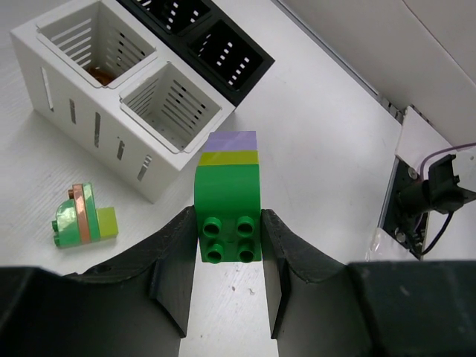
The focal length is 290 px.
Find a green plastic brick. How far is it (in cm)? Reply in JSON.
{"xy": [227, 189], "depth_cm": 13.8}
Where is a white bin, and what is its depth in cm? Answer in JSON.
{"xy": [90, 65], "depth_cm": 36.4}
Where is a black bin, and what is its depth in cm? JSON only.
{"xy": [194, 27], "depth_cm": 34.1}
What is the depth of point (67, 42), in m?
0.300
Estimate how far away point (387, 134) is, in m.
0.685
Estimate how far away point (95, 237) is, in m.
0.314
